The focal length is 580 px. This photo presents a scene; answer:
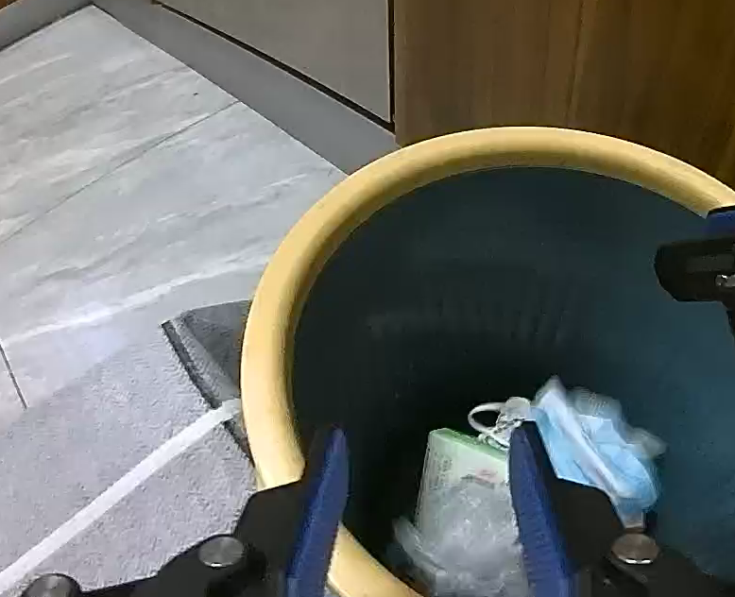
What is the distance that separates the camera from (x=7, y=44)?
1075mm

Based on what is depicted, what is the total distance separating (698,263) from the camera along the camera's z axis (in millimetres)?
137

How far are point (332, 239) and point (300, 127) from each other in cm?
49.5

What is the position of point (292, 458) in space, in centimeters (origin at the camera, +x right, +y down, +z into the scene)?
(-2.4, 5.1, 17.9)

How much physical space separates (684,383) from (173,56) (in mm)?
938

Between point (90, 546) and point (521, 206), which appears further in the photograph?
point (521, 206)

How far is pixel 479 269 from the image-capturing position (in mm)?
324

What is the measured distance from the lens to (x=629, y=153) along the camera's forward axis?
0.883 feet

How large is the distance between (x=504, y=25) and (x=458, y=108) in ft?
0.32

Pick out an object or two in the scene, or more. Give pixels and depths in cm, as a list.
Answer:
- bin (278, 286): 22.4 cm

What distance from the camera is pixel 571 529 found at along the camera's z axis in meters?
0.09

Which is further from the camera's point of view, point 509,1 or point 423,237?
point 509,1

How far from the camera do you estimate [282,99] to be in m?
0.70

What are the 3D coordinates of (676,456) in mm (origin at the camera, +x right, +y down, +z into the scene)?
(186, 97, 307)

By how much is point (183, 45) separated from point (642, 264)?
81.6 centimetres

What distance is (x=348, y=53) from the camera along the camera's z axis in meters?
0.53

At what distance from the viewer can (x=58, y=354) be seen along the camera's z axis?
53.6cm

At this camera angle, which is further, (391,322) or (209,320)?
(391,322)
